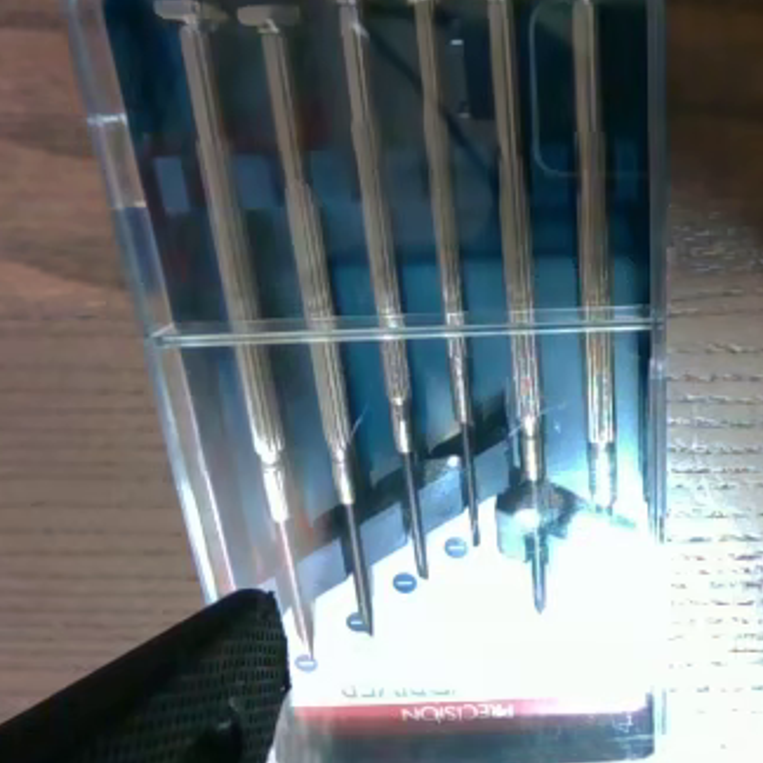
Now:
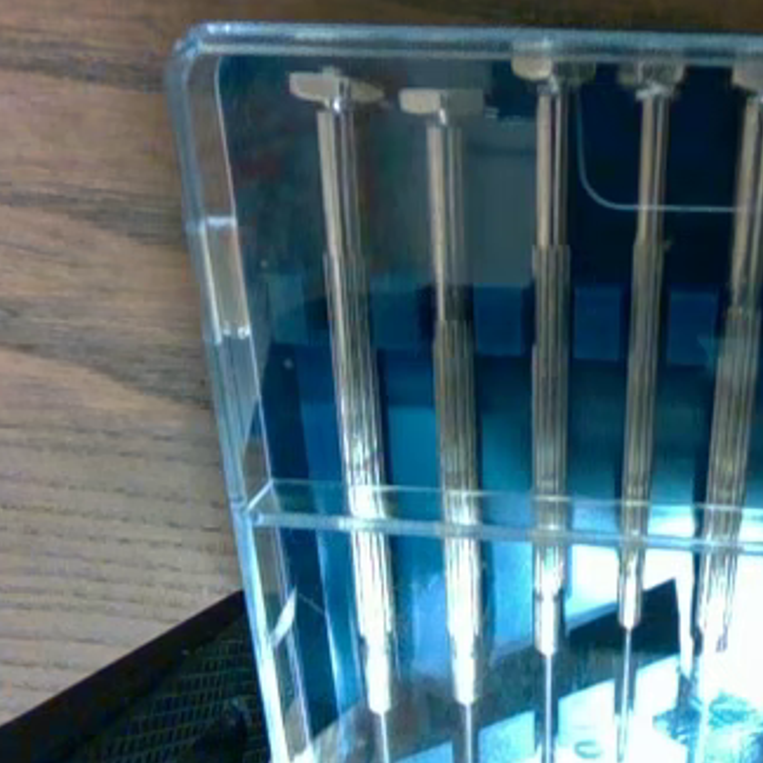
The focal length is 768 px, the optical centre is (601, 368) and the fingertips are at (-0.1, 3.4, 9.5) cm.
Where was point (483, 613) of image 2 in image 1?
[352, 424]
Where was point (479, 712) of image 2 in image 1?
[358, 510]
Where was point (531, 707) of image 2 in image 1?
[397, 502]
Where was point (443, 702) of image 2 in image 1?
[331, 508]
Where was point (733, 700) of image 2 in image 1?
[553, 480]
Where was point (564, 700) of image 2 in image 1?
[422, 494]
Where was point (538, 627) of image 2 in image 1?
[393, 431]
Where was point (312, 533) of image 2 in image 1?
[211, 367]
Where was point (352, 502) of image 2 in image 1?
[231, 324]
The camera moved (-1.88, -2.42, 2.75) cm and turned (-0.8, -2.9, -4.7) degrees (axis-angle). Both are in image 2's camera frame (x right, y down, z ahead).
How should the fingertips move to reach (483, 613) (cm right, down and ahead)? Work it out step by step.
Same point in image 1: (352, 424)
Lens distortion: small
Without the rotation = (352, 424) rotated by (0.8, 2.9, 4.7) degrees = (391, 394)
Shift in y = 394 - 613 = -219 px
Pixels from centre = 394 - 368 = 26 px
Depth = (focal length * move down - pixels from centre * move ahead) / shift = (768 * (-2.42) - 26 * 2.75) / (-219) = (-1858.56 - 71.5) / (-219) = -1930.06 / (-219) = 8.8 cm
Right of the camera = (x - centre x) * depth / focal length = (483 - 601) * 8.8 / 768 = -1.4 cm
Down from the camera = (y - centre y) * depth / focal length = (613 - 368) * 8.8 / 768 = 2.8 cm
Offset = (right, down, depth) - fingertips = (-1.4, 2.8, 8.8) - (-0.1, 3.4, 9.5) = (-1.3, -0.6, -0.7) cm
Would the fingertips close on that exact spot? yes
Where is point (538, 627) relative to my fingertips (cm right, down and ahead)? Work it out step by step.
Same point in image 1: (393, 431)
Lens distortion: small
Without the rotation = (393, 431) rotated by (0.8, 2.9, 4.7) degrees = (430, 404)
Shift in y = 404 - 627 = -223 px
Pixels from centre = 404 - 368 = 36 px
Depth = (focal length * move down - pixels from centre * move ahead) / shift = (768 * (-2.42) - 36 * 2.75) / (-223) = (-1858.56 - 99) / (-223) = -1957.56 / (-223) = 8.8 cm
Right of the camera = (x - centre x) * depth / focal length = (538 - 601) * 8.8 / 768 = -0.7 cm
Down from the camera = (y - centre y) * depth / focal length = (627 - 368) * 8.8 / 768 = 3.0 cm
Offset = (right, down, depth) - fingertips = (-0.7, 3.0, 8.8) - (-0.1, 3.4, 9.5) = (-0.6, -0.4, -0.7) cm
Would the fingertips close on that exact spot? yes
